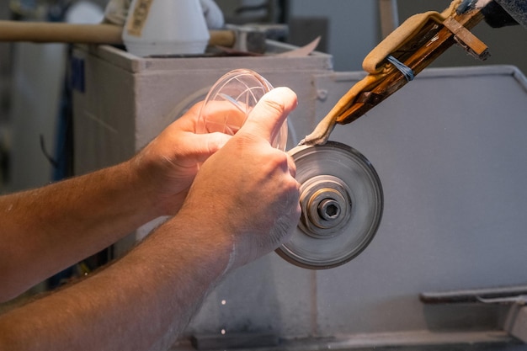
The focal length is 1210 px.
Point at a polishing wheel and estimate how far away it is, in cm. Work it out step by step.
Location: (333, 205)
Opposite edges: (322, 268), (343, 145)
Apparent size = √((343 - 322)² + (268 - 145)²) = 125 px
Actual size ≈ 12.0 cm
Distance = focal length × actual size / apparent size = 1210 × 12.0 / 125 = 116.2 cm
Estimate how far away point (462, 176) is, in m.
1.457
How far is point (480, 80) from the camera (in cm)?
144.9
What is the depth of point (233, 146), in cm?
107.6
